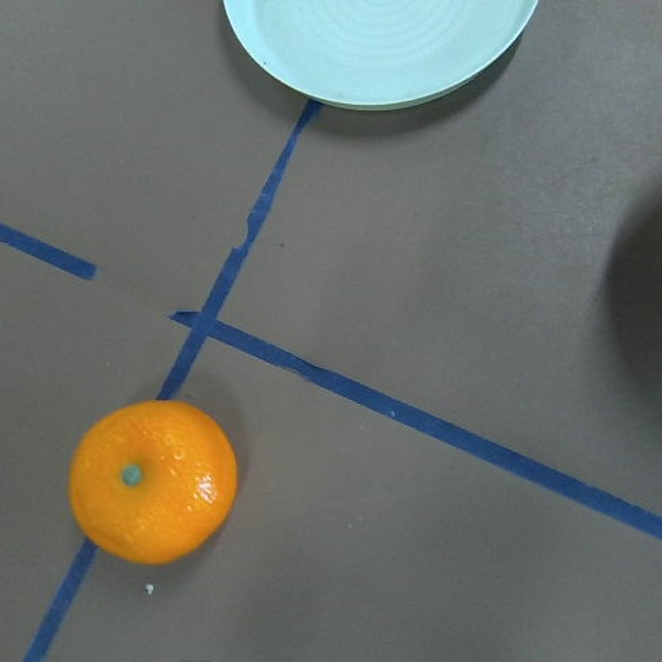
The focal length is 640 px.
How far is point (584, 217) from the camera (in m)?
0.34
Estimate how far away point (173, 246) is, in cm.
35.7
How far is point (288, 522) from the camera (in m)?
0.32
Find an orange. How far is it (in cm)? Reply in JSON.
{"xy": [153, 479], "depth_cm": 28.1}
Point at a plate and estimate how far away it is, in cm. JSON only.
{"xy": [353, 54], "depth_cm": 36.7}
